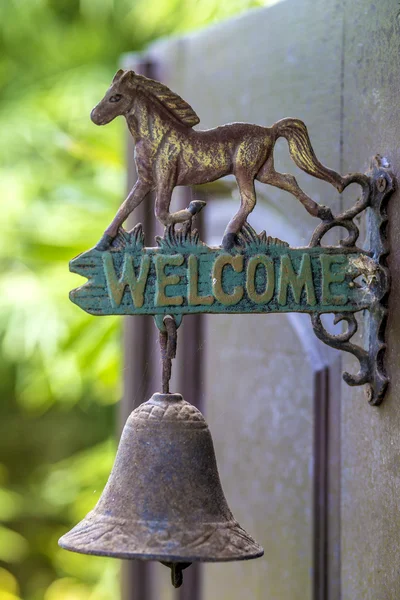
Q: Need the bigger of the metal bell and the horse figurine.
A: The horse figurine
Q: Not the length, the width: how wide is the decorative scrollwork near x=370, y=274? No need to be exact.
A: Roughly 0.05m
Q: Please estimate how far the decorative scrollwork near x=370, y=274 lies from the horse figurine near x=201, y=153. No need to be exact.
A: Roughly 0.12m
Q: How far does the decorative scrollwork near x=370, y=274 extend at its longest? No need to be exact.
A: Roughly 0.14m
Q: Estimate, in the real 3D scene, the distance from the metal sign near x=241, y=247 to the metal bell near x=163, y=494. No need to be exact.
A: Roughly 0.14m
